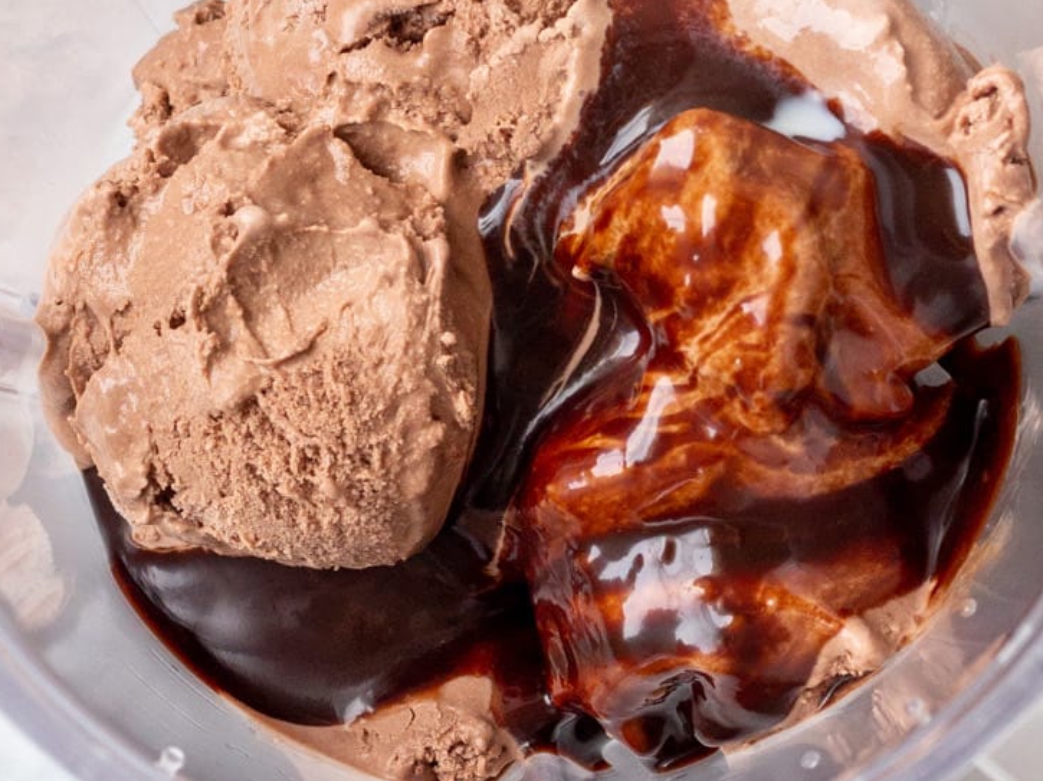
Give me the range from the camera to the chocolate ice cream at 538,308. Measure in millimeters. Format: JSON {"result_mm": 400}
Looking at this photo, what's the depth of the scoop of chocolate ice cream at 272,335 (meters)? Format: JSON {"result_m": 0.383}
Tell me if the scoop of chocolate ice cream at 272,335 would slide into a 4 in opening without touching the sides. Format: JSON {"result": true}
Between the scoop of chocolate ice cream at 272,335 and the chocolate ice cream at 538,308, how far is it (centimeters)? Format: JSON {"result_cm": 3.7}
